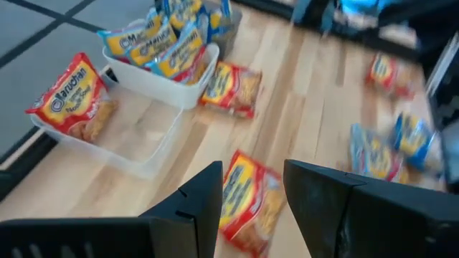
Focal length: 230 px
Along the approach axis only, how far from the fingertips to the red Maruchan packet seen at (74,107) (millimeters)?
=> 251
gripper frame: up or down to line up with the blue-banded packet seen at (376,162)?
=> down
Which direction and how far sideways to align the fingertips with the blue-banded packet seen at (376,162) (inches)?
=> right 9.9
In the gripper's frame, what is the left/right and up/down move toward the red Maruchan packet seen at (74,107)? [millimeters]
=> left 255; down 32
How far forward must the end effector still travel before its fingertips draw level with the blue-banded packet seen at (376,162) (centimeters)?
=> 27.7
